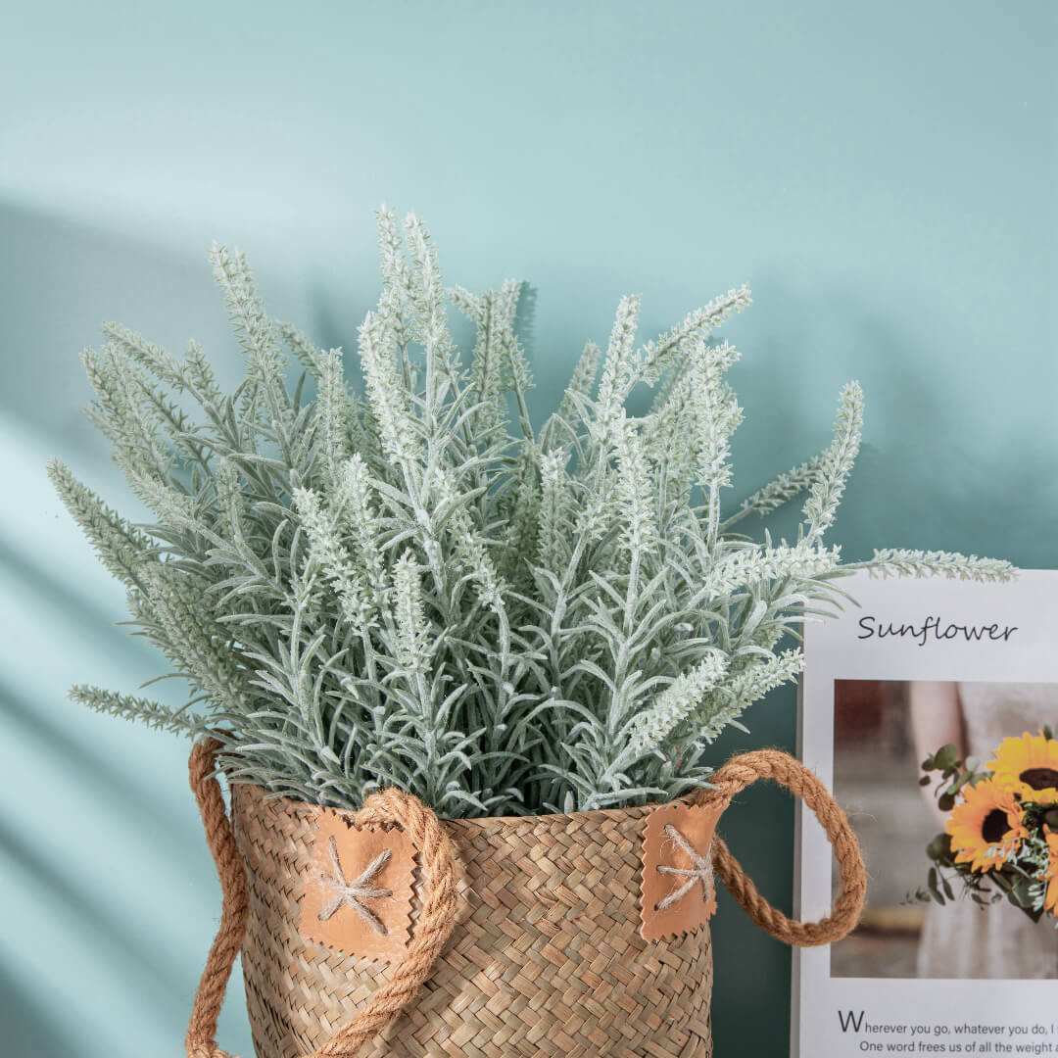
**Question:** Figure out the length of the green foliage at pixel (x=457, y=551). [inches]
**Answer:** Around 17 in, longest side.

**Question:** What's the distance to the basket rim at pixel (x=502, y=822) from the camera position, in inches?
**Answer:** The depth is 22 in.

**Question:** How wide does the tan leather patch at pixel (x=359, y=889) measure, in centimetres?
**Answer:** Approximately 6 cm.

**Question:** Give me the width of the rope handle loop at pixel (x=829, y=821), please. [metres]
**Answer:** Close to 0.07 m.

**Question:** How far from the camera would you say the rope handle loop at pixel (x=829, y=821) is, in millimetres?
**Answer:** I'd estimate 643 mm.

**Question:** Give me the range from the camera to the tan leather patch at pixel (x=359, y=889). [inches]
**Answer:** Around 21 in.

